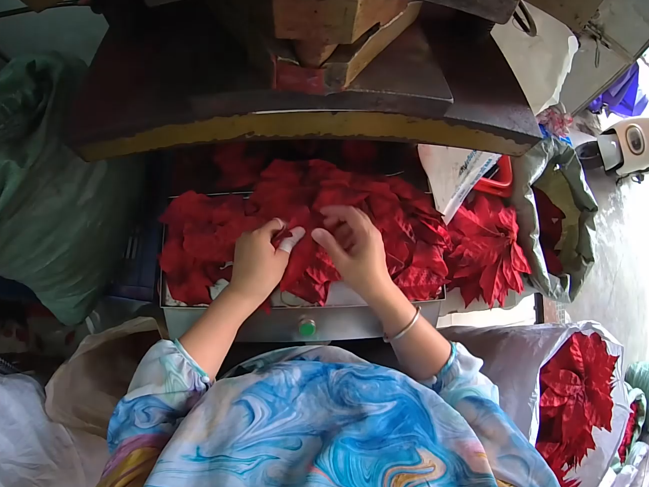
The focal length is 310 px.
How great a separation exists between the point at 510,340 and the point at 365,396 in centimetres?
41.8

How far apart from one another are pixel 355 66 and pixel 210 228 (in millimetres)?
372

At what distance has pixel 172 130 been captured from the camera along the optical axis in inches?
8.95

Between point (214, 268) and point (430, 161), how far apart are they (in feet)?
1.42

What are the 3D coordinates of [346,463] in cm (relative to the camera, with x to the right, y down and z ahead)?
(2.5, 17.6, 20.2)

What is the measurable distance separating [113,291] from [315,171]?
0.53 meters

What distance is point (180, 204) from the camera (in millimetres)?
482

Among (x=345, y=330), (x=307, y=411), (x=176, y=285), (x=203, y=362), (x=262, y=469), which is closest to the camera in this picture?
(x=262, y=469)

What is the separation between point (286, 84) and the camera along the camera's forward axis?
7.37 inches

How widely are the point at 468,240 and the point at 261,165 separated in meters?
0.40

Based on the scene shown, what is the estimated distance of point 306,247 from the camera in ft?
1.39

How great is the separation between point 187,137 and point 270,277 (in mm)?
215

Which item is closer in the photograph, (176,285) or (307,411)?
(307,411)

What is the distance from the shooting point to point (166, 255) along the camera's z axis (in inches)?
18.56

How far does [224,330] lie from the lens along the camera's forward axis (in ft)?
1.19

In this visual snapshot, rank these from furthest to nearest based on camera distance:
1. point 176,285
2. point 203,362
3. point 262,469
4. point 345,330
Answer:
point 345,330 → point 176,285 → point 203,362 → point 262,469

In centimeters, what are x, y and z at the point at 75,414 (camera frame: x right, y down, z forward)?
(-56.1, 40.0, 44.6)

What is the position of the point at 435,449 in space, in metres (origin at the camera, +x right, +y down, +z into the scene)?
(0.106, 0.178, 0.214)

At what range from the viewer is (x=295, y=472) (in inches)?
7.88

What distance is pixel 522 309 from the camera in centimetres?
130.1

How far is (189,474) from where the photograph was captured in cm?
18.3

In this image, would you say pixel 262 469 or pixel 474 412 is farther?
pixel 474 412

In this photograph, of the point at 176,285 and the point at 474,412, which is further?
the point at 176,285
